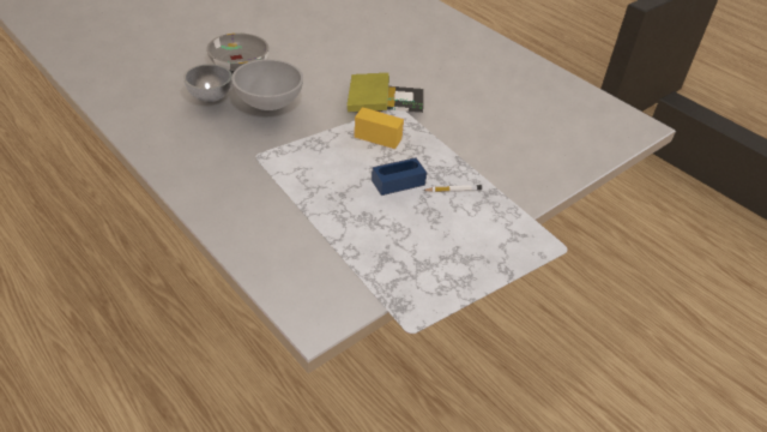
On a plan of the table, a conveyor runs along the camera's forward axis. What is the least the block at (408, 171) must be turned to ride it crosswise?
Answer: 24°
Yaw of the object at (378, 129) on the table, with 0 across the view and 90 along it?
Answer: 21°
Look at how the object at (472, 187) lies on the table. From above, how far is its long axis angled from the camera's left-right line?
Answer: 8°
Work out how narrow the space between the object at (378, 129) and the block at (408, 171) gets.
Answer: 6 centimeters
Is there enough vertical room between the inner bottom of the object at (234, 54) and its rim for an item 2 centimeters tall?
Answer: Yep
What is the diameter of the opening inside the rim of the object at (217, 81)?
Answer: 8 centimeters
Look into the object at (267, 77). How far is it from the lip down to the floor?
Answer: 5 centimeters
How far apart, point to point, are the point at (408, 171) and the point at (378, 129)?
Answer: 12 centimeters
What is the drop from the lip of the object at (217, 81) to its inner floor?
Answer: 4 centimeters
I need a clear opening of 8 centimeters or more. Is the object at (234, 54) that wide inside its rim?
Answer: Yep
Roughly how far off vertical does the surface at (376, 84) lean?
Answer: 81°
